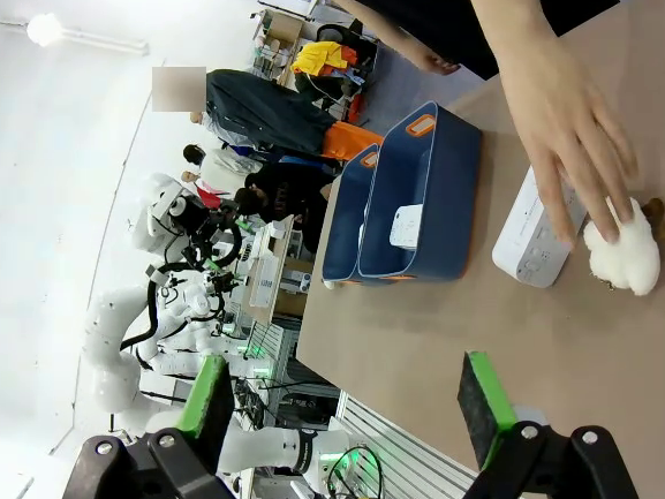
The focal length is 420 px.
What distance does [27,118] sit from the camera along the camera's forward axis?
13.505 feet

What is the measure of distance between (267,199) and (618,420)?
2754 mm

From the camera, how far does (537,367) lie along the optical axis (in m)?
0.417

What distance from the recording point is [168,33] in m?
4.581

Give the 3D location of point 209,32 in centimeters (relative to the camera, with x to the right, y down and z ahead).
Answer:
(-156.4, -275.1, 464.8)

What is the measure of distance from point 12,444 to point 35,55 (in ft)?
16.527

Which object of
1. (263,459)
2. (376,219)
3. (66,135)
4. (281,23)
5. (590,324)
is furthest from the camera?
(66,135)

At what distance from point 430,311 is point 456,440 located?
8.65 inches

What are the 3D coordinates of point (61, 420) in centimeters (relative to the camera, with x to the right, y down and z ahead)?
(-342.2, 215.4, 417.3)

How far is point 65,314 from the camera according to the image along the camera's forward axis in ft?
14.335

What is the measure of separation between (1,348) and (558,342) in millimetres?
5664

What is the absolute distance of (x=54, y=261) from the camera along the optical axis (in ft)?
14.204

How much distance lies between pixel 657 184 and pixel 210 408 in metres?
0.422

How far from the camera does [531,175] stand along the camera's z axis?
40.8 centimetres

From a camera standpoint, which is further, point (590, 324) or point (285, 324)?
point (285, 324)

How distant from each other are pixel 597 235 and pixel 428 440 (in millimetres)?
385

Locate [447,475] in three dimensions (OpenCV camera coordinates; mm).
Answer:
(223, 436, 703)

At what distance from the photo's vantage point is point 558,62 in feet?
0.905

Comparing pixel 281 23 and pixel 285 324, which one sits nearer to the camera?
pixel 285 324

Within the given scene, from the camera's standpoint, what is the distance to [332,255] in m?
0.933

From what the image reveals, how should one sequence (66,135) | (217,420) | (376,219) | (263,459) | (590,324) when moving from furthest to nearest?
(66,135)
(263,459)
(376,219)
(590,324)
(217,420)

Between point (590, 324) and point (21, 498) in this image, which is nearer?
point (590, 324)

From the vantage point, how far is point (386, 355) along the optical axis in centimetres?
75.3
